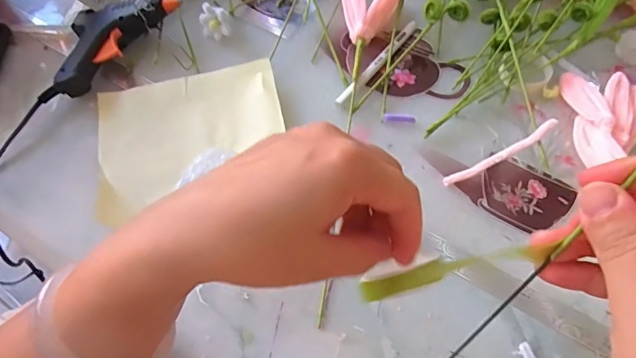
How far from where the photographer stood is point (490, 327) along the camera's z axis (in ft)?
1.10

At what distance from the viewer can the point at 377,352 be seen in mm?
327

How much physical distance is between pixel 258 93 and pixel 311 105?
51 millimetres

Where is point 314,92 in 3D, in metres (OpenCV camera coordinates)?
(-0.003, -0.084, 0.448)

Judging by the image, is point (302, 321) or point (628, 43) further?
point (628, 43)

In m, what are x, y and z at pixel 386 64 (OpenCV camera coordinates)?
(0.069, -0.114, 0.461)

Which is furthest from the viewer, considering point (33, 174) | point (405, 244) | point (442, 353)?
point (33, 174)

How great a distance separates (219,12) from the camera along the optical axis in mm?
473

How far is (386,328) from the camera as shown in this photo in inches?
13.20

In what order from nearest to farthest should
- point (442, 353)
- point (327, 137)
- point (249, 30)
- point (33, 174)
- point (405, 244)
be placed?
1. point (327, 137)
2. point (405, 244)
3. point (442, 353)
4. point (33, 174)
5. point (249, 30)

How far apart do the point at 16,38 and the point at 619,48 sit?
0.62 m

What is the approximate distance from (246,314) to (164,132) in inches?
7.19

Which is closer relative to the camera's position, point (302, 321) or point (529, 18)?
point (302, 321)

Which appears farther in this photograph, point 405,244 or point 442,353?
point 442,353

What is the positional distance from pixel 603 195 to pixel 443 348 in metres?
0.19

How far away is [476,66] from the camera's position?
17.91 inches

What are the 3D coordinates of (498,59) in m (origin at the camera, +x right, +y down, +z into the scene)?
(0.176, -0.118, 0.453)

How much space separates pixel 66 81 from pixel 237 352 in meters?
0.30

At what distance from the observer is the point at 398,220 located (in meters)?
0.22

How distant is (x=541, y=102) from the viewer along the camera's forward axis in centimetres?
44.7

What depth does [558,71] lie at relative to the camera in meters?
0.46

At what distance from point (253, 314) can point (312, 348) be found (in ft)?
0.17

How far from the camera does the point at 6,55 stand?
47.6cm
